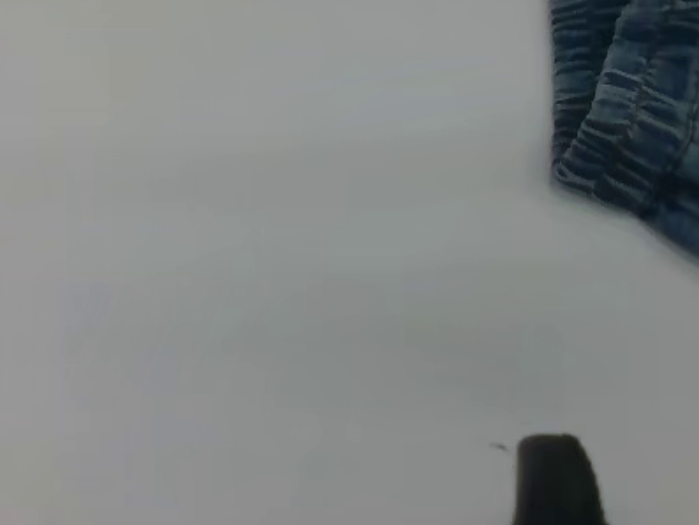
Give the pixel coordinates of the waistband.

x=624, y=97

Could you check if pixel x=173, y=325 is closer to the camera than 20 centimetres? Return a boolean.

False

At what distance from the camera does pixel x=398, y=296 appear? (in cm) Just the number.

43.5

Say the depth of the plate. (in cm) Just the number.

No plate in this image.

